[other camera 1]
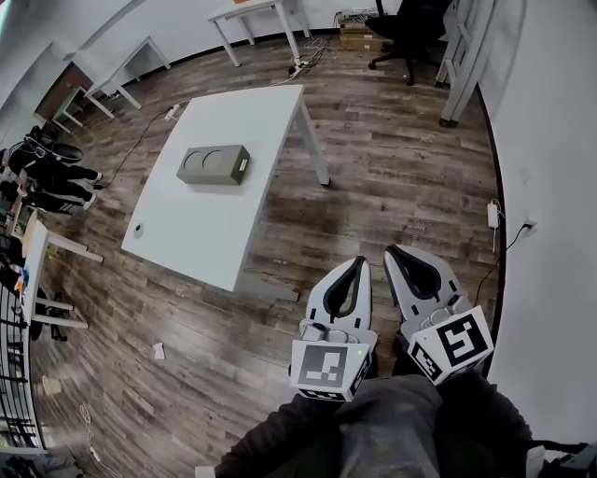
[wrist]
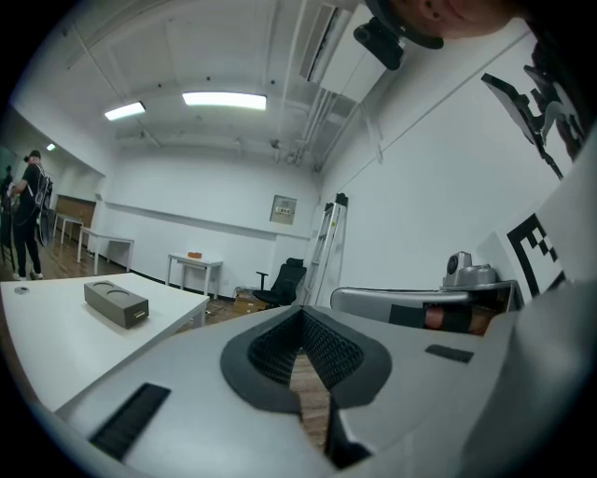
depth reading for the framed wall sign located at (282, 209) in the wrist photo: 9 ft
